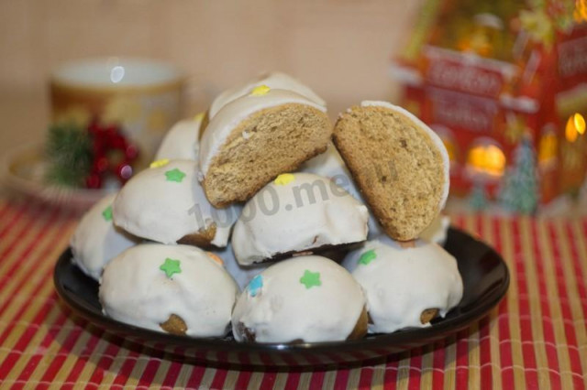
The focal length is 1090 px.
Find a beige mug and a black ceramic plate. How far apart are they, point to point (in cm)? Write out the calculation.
Beige mug: pixel (120, 98), depth ~ 71.3 cm
Black ceramic plate: pixel (306, 356), depth ~ 45.2 cm
Difference across the image ~ 17.6 cm
Depth difference = 71.3 - 45.2 = 26.1 cm
Total distance = sqrt(difference across the image**2 + depth difference**2) = sqrt(17.6**2 + 26.1**2) = 31.5 cm
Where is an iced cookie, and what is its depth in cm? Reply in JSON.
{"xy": [394, 166], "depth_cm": 50.7}
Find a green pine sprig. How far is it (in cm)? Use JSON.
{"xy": [68, 155], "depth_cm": 70.3}
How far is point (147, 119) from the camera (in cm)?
72.6
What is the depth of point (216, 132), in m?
0.49
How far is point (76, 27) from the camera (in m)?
0.99
